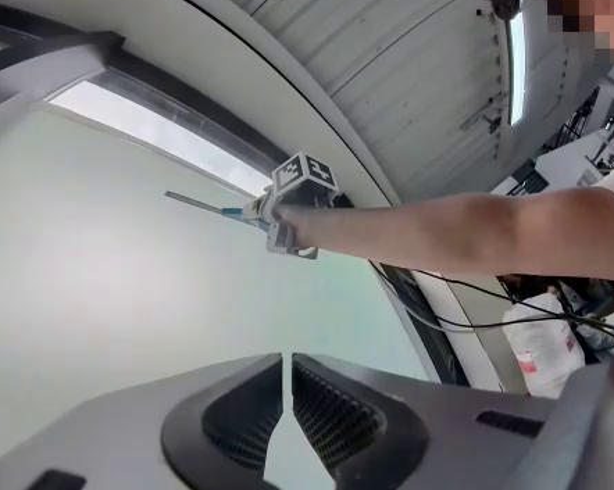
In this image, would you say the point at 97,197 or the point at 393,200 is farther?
the point at 393,200

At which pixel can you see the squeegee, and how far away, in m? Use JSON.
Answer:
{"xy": [207, 204], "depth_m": 0.461}

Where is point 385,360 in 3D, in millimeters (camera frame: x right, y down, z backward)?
(290, 411, -684)

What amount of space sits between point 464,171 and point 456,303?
1.895 m

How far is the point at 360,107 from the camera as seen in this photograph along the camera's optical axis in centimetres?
141.0

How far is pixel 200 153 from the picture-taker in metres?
0.683

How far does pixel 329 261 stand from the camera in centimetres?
83.2

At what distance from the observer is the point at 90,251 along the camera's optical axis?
198 mm

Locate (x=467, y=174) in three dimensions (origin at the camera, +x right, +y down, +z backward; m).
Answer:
(2.313, -1.018, -2.612)

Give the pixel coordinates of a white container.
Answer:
(546, 346)

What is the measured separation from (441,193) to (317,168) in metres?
3.164

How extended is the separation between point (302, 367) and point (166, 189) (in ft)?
1.473

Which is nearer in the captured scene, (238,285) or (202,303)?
(202,303)

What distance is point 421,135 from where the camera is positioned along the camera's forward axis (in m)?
1.802

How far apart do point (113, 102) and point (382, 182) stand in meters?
1.968

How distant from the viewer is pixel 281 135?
110.4 cm

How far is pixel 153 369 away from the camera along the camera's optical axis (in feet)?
0.613

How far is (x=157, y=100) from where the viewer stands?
2.126 feet

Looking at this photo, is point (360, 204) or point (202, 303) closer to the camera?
point (202, 303)
